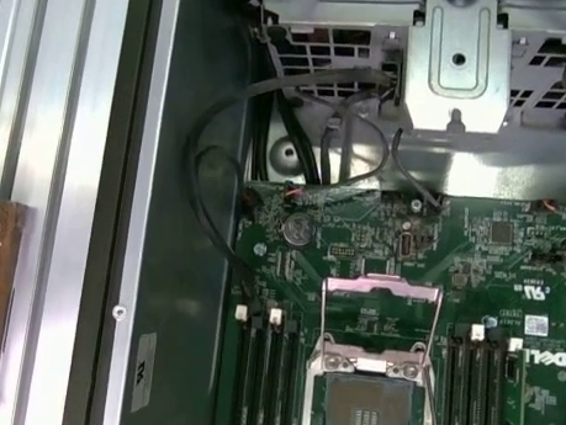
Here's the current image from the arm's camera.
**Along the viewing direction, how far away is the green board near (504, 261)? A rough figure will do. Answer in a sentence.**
As far as I can tell, the green board near (504, 261) is 30 cm from the camera.

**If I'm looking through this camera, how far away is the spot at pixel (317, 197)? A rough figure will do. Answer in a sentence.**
From the viewpoint of this photo, the spot at pixel (317, 197) is 32 cm away.

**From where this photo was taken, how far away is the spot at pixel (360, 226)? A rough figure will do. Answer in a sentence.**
The spot at pixel (360, 226) sits 31 cm from the camera.

